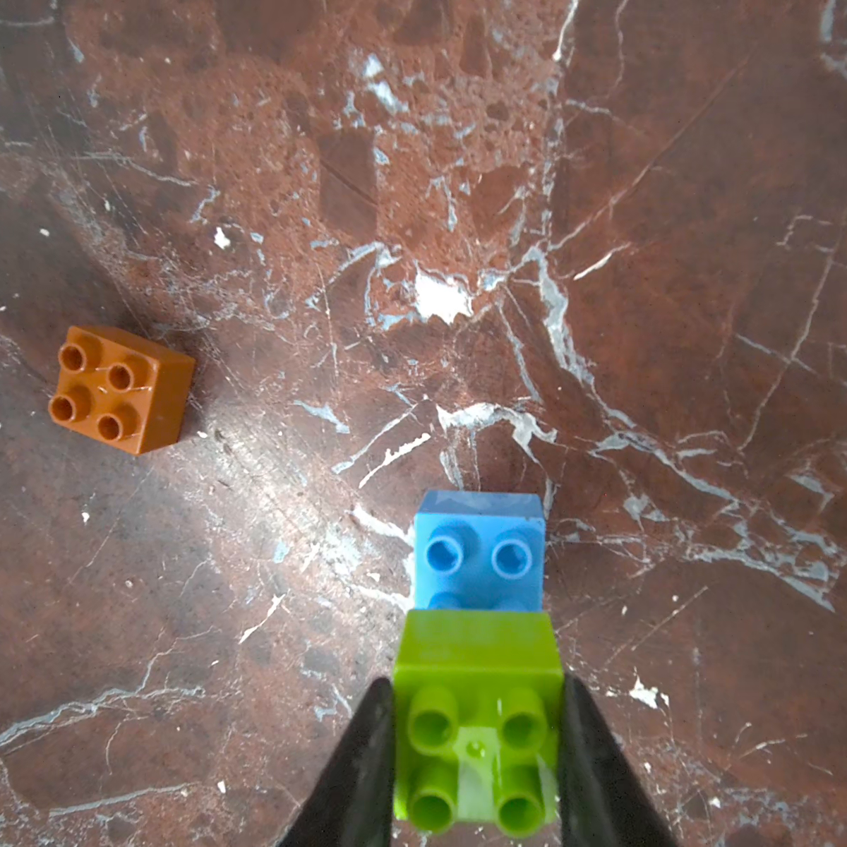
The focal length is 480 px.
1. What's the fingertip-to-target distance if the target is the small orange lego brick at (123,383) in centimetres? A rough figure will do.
14
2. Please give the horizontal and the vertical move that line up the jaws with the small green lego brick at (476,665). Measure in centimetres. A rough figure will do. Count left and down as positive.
+0, -1
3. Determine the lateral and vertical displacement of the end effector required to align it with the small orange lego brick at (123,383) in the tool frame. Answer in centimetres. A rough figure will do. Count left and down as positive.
+11, -3
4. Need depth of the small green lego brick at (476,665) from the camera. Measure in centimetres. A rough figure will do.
9
